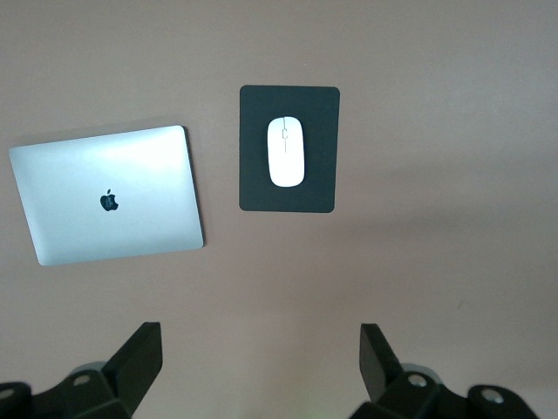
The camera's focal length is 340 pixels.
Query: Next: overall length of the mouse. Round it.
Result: Approx. 0.11m
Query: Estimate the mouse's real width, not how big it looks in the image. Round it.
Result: Approx. 0.06m
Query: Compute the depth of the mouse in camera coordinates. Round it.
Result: Approx. 0.54m
